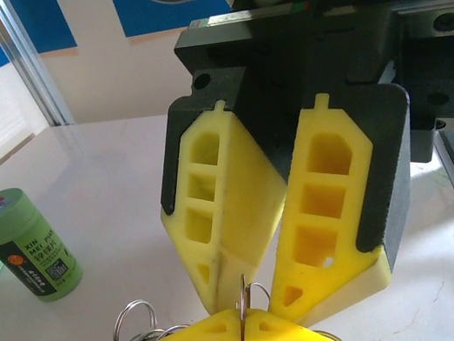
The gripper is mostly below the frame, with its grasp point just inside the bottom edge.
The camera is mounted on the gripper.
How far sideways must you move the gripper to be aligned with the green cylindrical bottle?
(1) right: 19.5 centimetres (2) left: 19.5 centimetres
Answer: 2
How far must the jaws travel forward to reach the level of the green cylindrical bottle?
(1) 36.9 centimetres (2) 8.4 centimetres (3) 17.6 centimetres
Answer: 3
